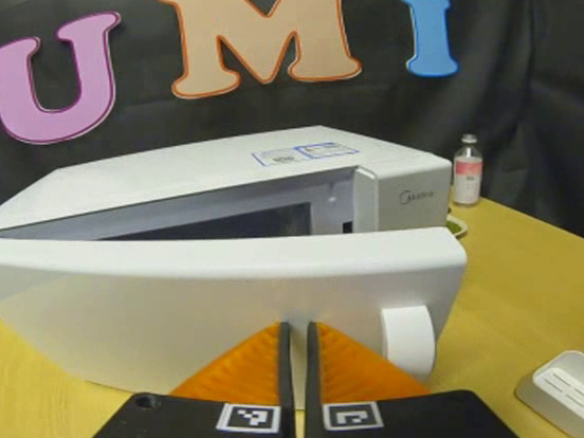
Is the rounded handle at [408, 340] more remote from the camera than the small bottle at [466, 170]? no
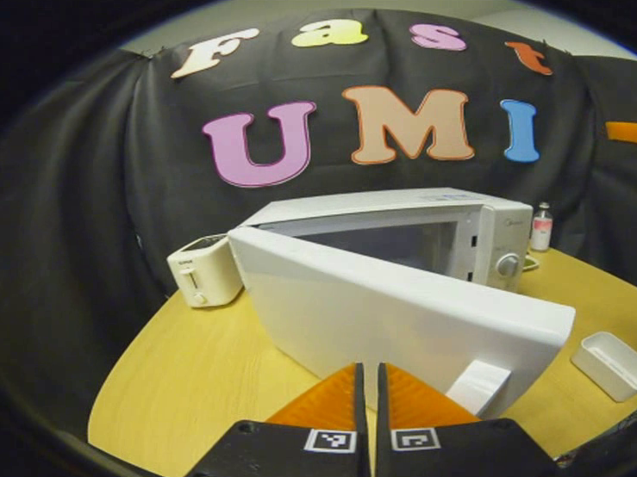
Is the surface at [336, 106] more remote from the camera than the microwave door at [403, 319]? yes
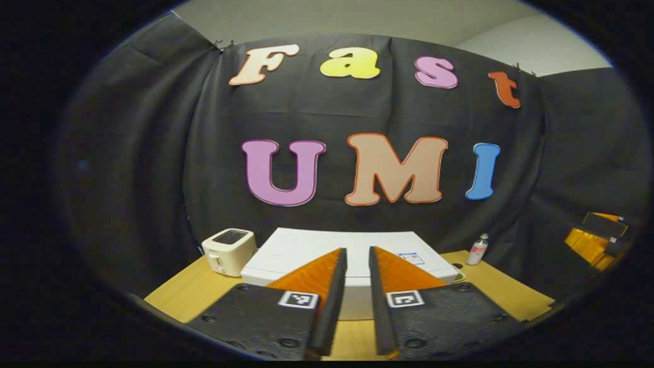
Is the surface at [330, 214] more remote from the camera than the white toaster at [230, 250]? yes
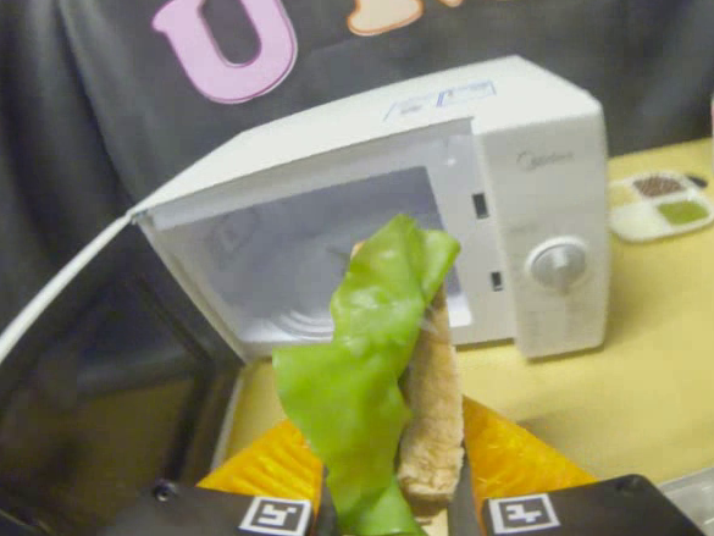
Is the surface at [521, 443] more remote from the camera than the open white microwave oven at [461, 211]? no
